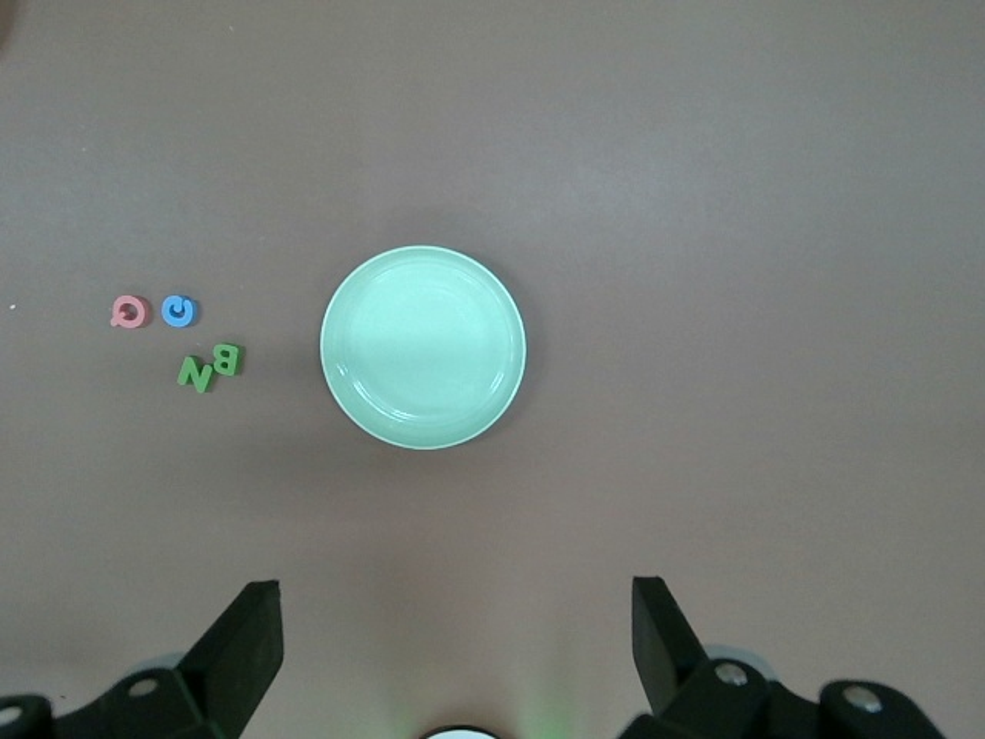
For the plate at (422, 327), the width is 19.7 centimeters.
